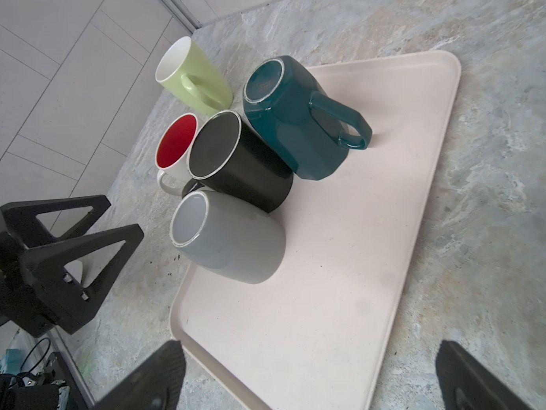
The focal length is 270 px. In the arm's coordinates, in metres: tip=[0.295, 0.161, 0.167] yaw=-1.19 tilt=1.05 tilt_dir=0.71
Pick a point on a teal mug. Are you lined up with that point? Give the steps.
Teal mug: pixel (295, 121)
Going straight down, the gripper lands at: (405, 355)
Offset right in the image ≈ -0.056 m
Offset up in the image ≈ 0.184 m
Image right, in the arm's axes = (cos(yaw), sin(yaw)) = (cos(-1.19), sin(-1.19)) = (0.372, -0.928)
Image up, in the arm's axes = (-sin(yaw), cos(yaw)) = (0.928, 0.372)
Move = offset right × image right + offset up × image up = -0.056 × (0.372, -0.928) + 0.184 × (0.928, 0.372) = (0.150, 0.120) m
Target = tip + move = (0.295, 0.161) + (0.150, 0.120) = (0.445, 0.281) m
Distance to move = √(0.150² + 0.120²) = 0.192 m
Lined up (within 0.02 m)? 0.192 ≥ 0.02, so no
